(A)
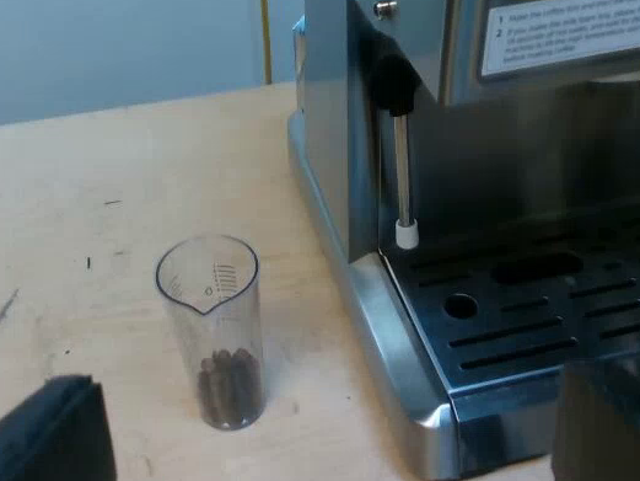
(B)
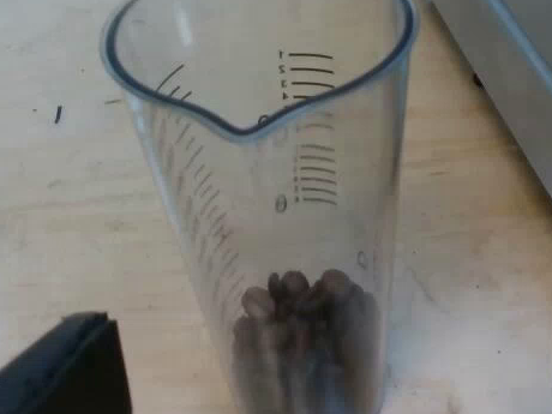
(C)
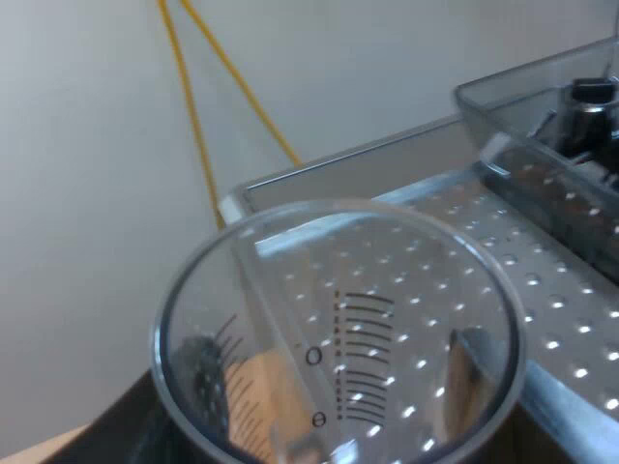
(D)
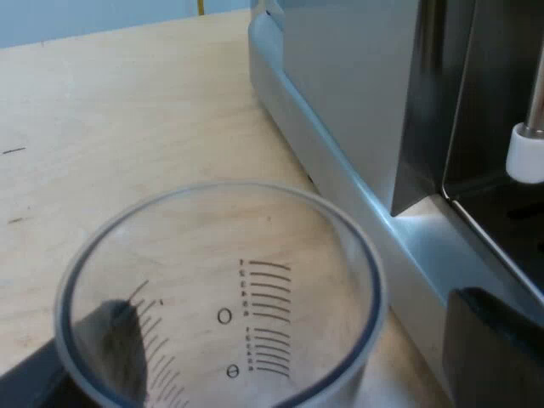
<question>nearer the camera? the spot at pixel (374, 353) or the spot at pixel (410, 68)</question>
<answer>the spot at pixel (410, 68)</answer>
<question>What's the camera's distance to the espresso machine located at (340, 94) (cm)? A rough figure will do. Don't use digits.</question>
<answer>twenty centimetres</answer>
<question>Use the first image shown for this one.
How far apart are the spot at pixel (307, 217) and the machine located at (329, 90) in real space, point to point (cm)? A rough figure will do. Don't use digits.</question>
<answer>fifteen centimetres</answer>
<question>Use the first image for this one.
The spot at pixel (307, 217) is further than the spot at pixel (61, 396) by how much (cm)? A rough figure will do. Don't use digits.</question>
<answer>forty-six centimetres</answer>
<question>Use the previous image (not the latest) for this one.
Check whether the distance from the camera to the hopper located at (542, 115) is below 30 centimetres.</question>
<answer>nope</answer>
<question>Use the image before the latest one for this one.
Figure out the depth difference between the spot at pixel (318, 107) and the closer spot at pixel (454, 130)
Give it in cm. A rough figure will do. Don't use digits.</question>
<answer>sixty-six centimetres</answer>
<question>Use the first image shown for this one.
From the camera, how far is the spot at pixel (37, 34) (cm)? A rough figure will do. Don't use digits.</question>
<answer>one hundred seven centimetres</answer>
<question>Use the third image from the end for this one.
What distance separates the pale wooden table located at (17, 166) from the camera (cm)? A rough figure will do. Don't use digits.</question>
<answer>twenty-eight centimetres</answer>
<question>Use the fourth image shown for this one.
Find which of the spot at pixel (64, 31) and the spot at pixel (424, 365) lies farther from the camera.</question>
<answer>the spot at pixel (64, 31)</answer>
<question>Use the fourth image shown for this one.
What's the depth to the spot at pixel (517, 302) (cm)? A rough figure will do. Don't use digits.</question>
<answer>fifteen centimetres</answer>
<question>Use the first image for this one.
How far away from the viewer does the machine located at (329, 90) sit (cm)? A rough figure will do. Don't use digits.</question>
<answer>forty-three centimetres</answer>
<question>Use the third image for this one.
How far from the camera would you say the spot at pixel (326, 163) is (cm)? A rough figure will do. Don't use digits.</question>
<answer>forty centimetres</answer>
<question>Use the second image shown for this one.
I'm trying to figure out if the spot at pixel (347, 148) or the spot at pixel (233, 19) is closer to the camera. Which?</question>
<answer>the spot at pixel (347, 148)</answer>
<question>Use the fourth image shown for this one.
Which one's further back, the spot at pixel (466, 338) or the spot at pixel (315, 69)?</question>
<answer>the spot at pixel (315, 69)</answer>
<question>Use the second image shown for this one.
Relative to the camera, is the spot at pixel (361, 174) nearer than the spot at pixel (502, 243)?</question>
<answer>yep</answer>
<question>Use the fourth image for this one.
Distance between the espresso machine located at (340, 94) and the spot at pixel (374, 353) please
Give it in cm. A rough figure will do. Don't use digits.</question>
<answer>ten centimetres</answer>
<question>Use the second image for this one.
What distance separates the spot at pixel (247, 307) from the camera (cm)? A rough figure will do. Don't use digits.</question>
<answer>fourteen centimetres</answer>
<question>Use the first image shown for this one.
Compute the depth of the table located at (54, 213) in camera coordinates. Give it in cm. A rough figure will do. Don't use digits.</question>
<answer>fifty-eight centimetres</answer>
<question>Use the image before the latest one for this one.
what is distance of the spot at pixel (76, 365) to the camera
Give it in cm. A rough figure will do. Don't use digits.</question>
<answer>one hundred sixteen centimetres</answer>
